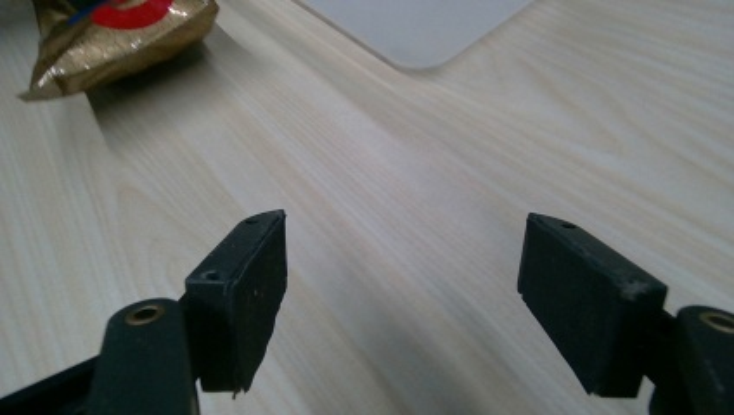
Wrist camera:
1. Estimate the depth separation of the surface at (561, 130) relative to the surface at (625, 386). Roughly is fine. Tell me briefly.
by 4 inches
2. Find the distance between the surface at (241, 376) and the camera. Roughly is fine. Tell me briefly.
Looks like 3 inches.
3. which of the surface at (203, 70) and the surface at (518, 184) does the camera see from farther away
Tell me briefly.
It's the surface at (203, 70).
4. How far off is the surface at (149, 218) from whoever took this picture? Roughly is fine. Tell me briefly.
It's roughly 7 inches from the lens.
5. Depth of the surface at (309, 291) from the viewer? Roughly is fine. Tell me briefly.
Roughly 6 inches from the viewpoint.
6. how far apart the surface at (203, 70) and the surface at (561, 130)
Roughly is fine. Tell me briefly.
The distance is about 8 inches.
